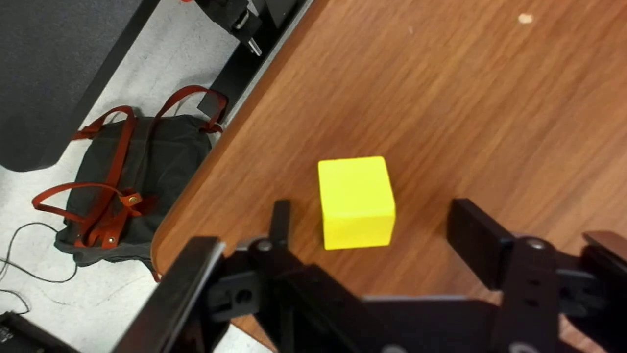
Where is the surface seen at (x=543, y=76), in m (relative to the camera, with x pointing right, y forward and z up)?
(0.100, 0.157, 0.044)

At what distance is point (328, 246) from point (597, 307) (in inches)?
3.77

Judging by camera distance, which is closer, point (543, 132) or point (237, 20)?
point (543, 132)

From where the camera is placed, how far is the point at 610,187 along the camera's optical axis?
0.163 m

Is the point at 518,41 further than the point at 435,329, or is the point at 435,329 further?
the point at 518,41

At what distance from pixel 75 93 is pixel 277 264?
174 mm

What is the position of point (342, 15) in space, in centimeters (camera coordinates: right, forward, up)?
(1.2, 15.5, 6.9)

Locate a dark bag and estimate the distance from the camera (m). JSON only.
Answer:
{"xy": [142, 182], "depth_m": 0.702}

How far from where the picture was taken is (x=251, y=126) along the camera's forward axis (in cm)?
16.2

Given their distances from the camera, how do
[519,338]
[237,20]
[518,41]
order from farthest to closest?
[237,20]
[518,41]
[519,338]

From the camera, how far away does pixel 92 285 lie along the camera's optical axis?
0.939 metres

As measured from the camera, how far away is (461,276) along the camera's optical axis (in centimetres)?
17.0

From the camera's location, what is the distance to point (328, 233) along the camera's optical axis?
152 millimetres

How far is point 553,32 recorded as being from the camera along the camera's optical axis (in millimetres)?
154

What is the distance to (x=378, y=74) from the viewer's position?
0.518 ft

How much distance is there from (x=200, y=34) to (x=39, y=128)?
639 mm

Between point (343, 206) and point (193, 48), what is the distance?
750 mm

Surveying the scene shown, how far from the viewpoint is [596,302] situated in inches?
4.44
